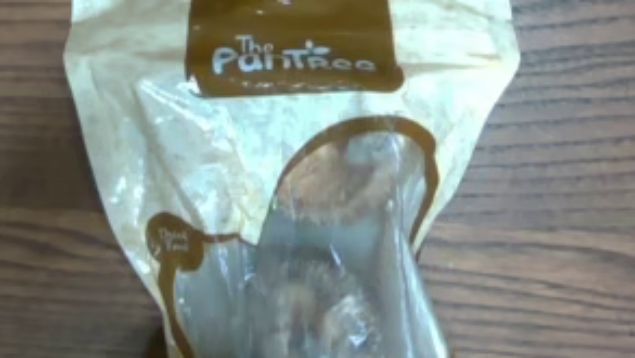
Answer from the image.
What's the distance to the brown snack pouch at (289, 222) from the camera position?
About 234 millimeters
What depth would a depth sensor at the camera report for pixel (343, 50)?
About 231 millimeters
Say how far pixel (274, 165) is from the brown snack pouch at (289, 222).
About 20 millimeters
How much farther into the scene does pixel (625, 22) lie than pixel (274, 165)?
About 38 millimeters
